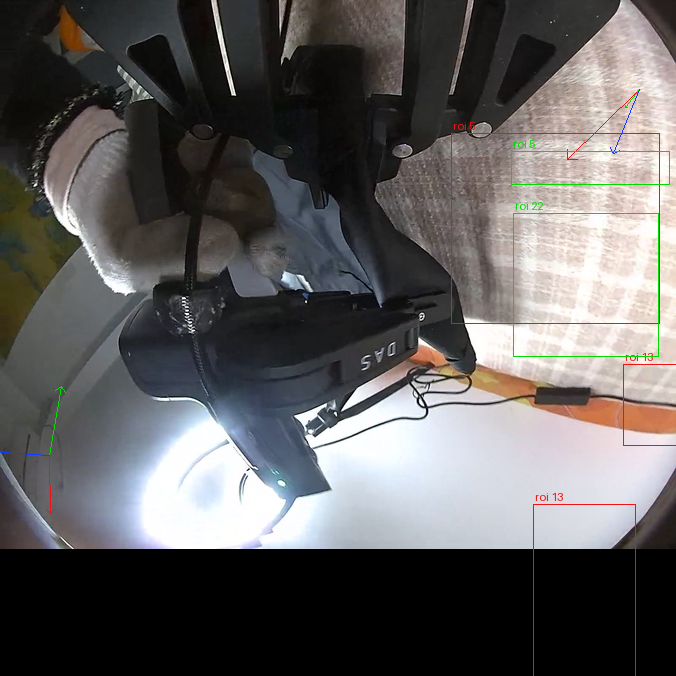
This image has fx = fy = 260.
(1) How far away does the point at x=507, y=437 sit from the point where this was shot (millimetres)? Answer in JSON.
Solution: {"value_mm": 203}
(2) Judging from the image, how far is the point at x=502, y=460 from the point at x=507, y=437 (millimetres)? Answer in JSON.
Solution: {"value_mm": 29}
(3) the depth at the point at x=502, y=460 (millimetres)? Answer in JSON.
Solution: {"value_mm": 182}
